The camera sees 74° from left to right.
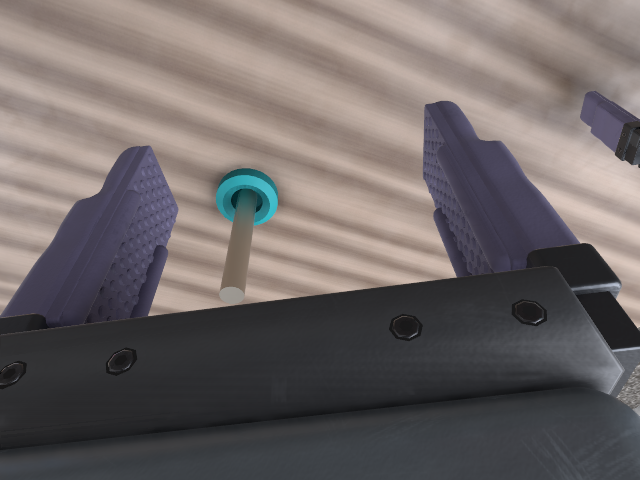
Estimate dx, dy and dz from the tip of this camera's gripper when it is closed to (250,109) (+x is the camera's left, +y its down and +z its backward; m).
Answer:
(0.061, -0.104, -0.281)

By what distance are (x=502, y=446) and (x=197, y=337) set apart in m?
0.044

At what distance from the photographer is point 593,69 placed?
420 mm

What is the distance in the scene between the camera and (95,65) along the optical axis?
0.399 m

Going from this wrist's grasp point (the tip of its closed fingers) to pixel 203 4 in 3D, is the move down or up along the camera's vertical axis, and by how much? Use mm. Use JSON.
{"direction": "up", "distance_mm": 177}

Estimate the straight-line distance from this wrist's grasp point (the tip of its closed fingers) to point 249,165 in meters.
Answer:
0.334

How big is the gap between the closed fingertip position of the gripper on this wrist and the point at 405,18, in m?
0.302

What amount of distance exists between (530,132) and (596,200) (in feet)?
0.476

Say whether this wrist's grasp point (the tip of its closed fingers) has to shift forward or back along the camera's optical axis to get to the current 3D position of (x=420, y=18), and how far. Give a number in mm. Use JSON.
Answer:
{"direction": "forward", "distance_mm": 234}

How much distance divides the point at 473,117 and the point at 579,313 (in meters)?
0.430

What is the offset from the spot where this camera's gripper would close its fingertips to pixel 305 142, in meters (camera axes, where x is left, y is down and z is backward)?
(0.006, -0.077, -0.307)

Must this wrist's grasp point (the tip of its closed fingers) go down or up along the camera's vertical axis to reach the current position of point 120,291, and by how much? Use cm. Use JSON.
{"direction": "down", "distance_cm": 4.2}

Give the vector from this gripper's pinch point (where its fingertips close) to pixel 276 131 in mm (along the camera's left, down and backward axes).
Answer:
(36, -86, -297)

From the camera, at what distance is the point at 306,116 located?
0.439 metres

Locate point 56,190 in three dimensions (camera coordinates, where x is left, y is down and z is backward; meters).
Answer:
(0.299, -0.056, -0.483)

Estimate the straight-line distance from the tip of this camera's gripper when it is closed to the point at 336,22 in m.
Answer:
0.288

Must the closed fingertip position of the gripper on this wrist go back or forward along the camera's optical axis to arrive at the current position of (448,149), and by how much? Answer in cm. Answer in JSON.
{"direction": "back", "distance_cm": 3.4}

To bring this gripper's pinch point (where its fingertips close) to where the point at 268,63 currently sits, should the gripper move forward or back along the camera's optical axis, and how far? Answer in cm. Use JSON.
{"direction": "forward", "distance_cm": 25.3}

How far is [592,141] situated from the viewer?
0.471 meters

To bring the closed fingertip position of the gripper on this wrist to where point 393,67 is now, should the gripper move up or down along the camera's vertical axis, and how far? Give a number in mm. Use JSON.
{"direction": "up", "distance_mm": 139}
